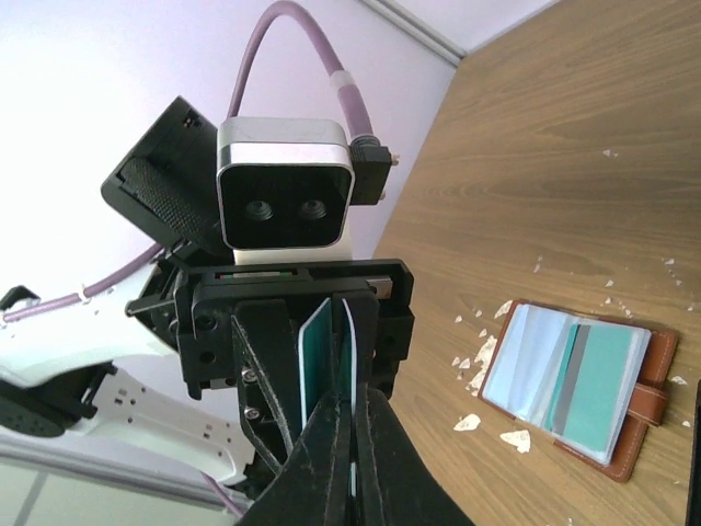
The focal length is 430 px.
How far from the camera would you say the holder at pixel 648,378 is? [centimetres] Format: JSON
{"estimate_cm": 27.8}
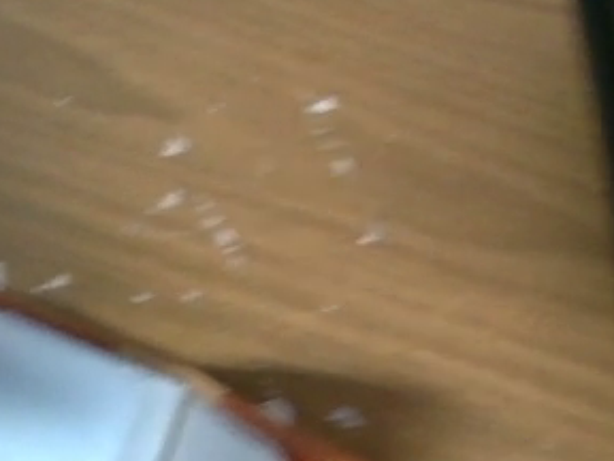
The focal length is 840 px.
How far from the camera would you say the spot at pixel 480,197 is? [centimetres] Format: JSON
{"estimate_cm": 21.7}
